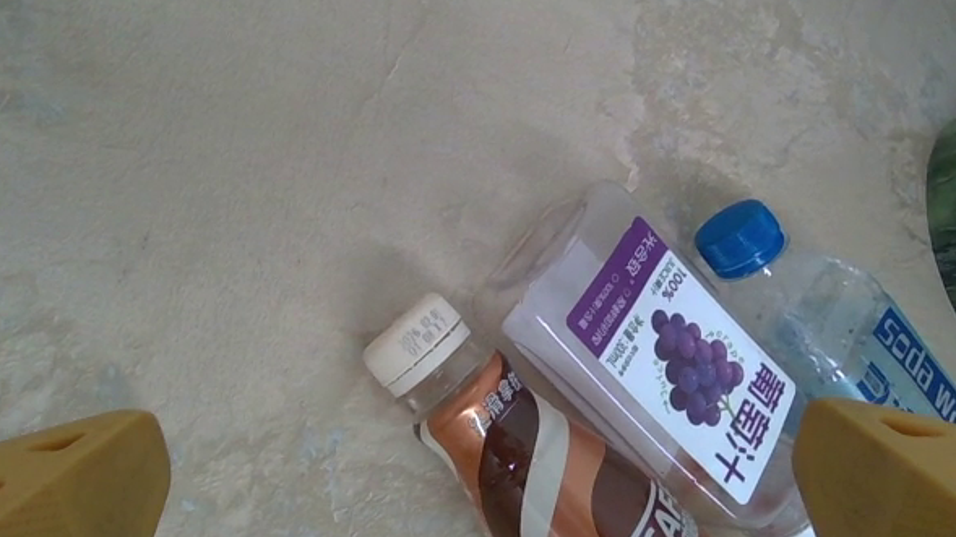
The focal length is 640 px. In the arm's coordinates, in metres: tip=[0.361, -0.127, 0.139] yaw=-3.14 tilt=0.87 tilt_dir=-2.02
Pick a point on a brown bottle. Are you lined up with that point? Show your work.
Brown bottle: pixel (578, 523)
Going straight down, the gripper lands at: (296, 414)
Gap right in the image ≈ 0.070 m
Gap up in the image ≈ -0.028 m
Image right, in the arm's axes = (cos(yaw), sin(yaw)) = (cos(-3.14), sin(-3.14)) = (-1.000, -0.002)
Image up, in the arm's axes = (-sin(yaw), cos(yaw)) = (0.002, -1.000)
Move = gap right × image right + gap up × image up = 0.070 × (-1.000, -0.002) + (-0.028) × (0.002, -1.000) = (-0.070, 0.028) m
Target = tip + move = (0.361, -0.127) + (-0.070, 0.028) = (0.291, -0.099) m
Length of the move = √((-0.070)² + 0.028²) = 0.075 m
Lined up (within 0.02 m)? 0.075 ≥ 0.02, so no
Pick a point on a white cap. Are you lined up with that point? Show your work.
White cap: pixel (416, 344)
Going straight down, the gripper lands at: (296, 414)
Gap right in the image ≈ 0.027 m
Gap up in the image ≈ 0.020 m
Image right, in the arm's axes = (cos(yaw), sin(yaw)) = (cos(-3.14), sin(-3.14)) = (-1.000, -0.002)
Image up, in the arm's axes = (-sin(yaw), cos(yaw)) = (0.002, -1.000)
Move = gap right × image right + gap up × image up = 0.027 × (-1.000, -0.002) + 0.020 × (0.002, -1.000) = (-0.027, -0.020) m
Target = tip + move = (0.361, -0.127) + (-0.027, -0.020) = (0.334, -0.147) m
Length of the move = √((-0.027)² + (-0.020)²) = 0.034 m
Lined up (within 0.02 m)? 0.034 ≥ 0.02, so no
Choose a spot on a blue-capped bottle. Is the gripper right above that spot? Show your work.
Blue-capped bottle: pixel (823, 318)
Going straight down, the gripper lands at: (296, 414)
Gap right in the image ≈ 0.188 m
Gap up in the image ≈ 0.036 m
Image right, in the arm's axes = (cos(yaw), sin(yaw)) = (cos(-3.14), sin(-3.14)) = (-1.000, -0.002)
Image up, in the arm's axes = (-sin(yaw), cos(yaw)) = (0.002, -1.000)
Move = gap right × image right + gap up × image up = 0.188 × (-1.000, -0.002) + 0.036 × (0.002, -1.000) = (-0.188, -0.036) m
Target = tip + move = (0.361, -0.127) + (-0.188, -0.036) = (0.173, -0.163) m
Length of the move = √((-0.188)² + (-0.036)²) = 0.191 m
Lined up (within 0.02 m)? 0.191 ≥ 0.02, so no
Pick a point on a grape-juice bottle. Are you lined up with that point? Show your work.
Grape-juice bottle: pixel (593, 296)
Going straight down, the gripper lands at: (296, 414)
Gap right in the image ≈ 0.083 m
Gap up in the image ≈ 0.038 m
Image right, in the arm's axes = (cos(yaw), sin(yaw)) = (cos(-3.14), sin(-3.14)) = (-1.000, -0.002)
Image up, in the arm's axes = (-sin(yaw), cos(yaw)) = (0.002, -1.000)
Move = gap right × image right + gap up × image up = 0.083 × (-1.000, -0.002) + 0.038 × (0.002, -1.000) = (-0.083, -0.038) m
Target = tip + move = (0.361, -0.127) + (-0.083, -0.038) = (0.278, -0.165) m
Length of the move = √((-0.083)² + (-0.038)²) = 0.091 m
Lined up (within 0.02 m)? 0.091 ≥ 0.02, so no
